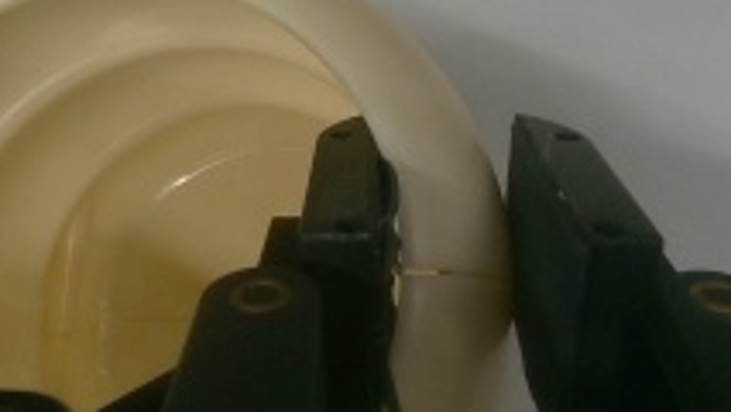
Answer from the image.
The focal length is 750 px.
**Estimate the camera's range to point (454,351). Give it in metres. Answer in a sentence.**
Looking through the camera, point (454,351) is about 0.079 m away.

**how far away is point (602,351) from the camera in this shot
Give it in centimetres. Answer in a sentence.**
Point (602,351) is at a depth of 7.2 cm.

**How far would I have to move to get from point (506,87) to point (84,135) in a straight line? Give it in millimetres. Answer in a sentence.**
Measured point to point, point (506,87) and point (84,135) are 109 mm apart.

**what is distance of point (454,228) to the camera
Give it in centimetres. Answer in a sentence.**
From the viewpoint of this photo, point (454,228) is 8.2 cm away.

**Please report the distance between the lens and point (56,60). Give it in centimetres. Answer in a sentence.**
Point (56,60) lies at roughly 10.2 cm from the camera.

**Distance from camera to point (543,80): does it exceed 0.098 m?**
Yes.

